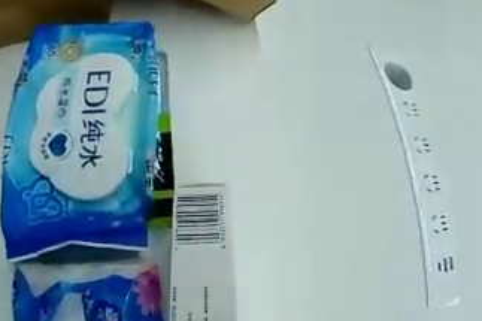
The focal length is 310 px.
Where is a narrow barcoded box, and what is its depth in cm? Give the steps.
Position in the image: (202, 300)
Edge pixels: (170, 310), (236, 310)
Size in the image = 236 - 170 = 66 px
Actual size ≈ 2.6 cm
Distance from the camera = focal length · actual size / size in the image = 310 · 2.6 / 66 = 12.2 cm
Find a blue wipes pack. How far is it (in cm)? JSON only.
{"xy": [79, 136], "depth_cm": 19.5}
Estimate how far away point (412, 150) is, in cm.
26.4
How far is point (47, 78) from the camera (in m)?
0.204
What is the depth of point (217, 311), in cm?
11.8
